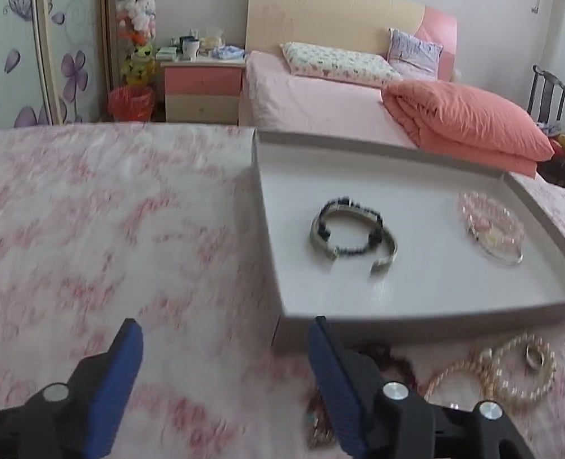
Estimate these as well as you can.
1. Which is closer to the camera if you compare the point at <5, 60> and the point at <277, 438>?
point at <277, 438>
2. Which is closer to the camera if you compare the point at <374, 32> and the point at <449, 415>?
point at <449, 415>
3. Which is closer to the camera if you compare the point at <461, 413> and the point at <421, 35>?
point at <461, 413>
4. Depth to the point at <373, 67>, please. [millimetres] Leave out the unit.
1753
